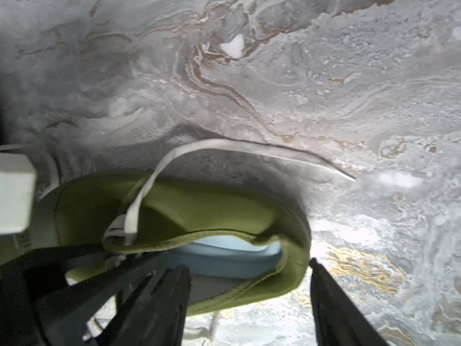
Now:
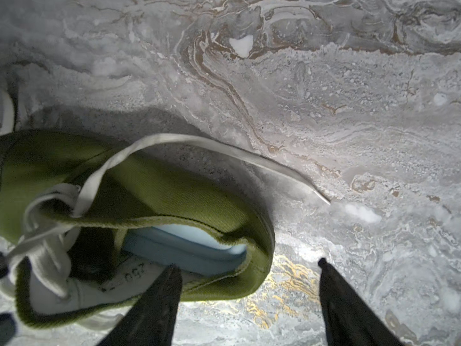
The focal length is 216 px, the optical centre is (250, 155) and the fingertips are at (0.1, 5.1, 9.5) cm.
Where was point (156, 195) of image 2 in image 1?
[185, 213]
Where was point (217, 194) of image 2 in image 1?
[240, 199]
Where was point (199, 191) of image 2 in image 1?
[222, 200]
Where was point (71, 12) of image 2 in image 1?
[81, 68]
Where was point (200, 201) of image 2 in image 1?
[225, 210]
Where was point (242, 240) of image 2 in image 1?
[274, 237]
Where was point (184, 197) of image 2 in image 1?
[210, 209]
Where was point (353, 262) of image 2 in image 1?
[402, 233]
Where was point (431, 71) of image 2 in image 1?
[442, 5]
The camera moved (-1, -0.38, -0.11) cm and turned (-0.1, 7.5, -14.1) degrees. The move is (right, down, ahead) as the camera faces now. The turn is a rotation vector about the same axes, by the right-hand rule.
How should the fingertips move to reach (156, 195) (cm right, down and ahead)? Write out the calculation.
Match in image 1: (185, 213)
Lens distortion: small, but non-square pixels can throw off triangulation
Depth ≈ 15.8 cm
Right of the camera ≈ -6.9 cm
Down from the camera ≈ 2.7 cm
From the fingertips = (right, down, depth) - fingertips = (-6.9, 2.7, 15.8) - (0.1, 5.1, 9.5) = (-7.0, -2.4, 6.3) cm
Between the fingers? no
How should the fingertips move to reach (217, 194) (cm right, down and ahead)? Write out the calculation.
Match in image 1: (240, 199)
Lens distortion: small, but non-square pixels can throw off triangulation
Depth ≈ 16.6 cm
Right of the camera ≈ -2.6 cm
Down from the camera ≈ 2.8 cm
From the fingertips = (right, down, depth) - fingertips = (-2.6, 2.8, 16.6) - (0.1, 5.1, 9.5) = (-2.7, -2.3, 7.1) cm
Between the fingers? no
